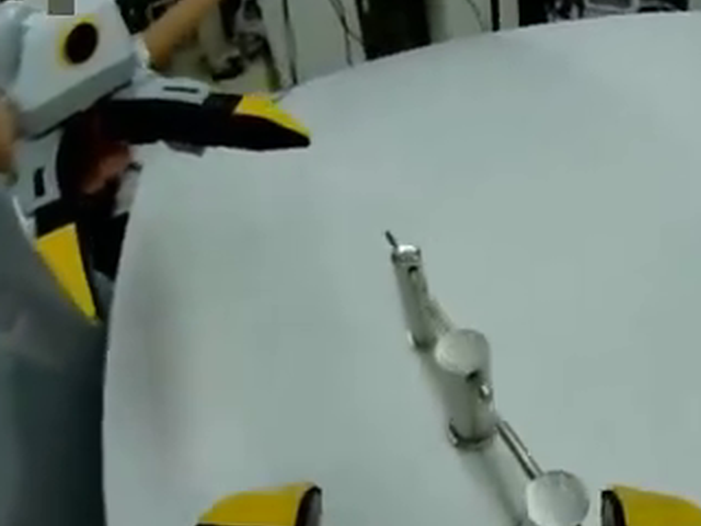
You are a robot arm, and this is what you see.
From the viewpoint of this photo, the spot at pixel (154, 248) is 0.386 m away.
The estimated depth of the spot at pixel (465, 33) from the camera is 1.935 m.
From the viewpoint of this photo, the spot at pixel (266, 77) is 3.145 m away.
